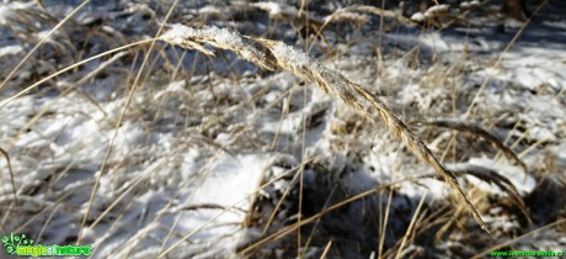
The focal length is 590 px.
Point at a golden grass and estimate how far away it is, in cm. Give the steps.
Position in the image: (321, 82)
Edges: (176, 25), (486, 227)
Size in the image = sqrt((486 - 176)^2 + (227 - 25)^2) = 370 px
Actual size: about 20.0 cm
Distance = focal length * actual size / size in the image = 590 * 20.0 / 370 = 31.9 cm
